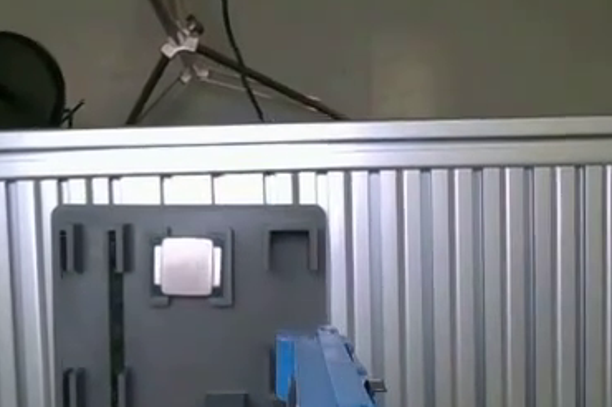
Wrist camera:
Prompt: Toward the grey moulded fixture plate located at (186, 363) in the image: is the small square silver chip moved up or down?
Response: down

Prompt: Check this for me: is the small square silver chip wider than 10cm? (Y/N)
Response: N

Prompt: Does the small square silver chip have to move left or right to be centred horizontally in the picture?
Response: right

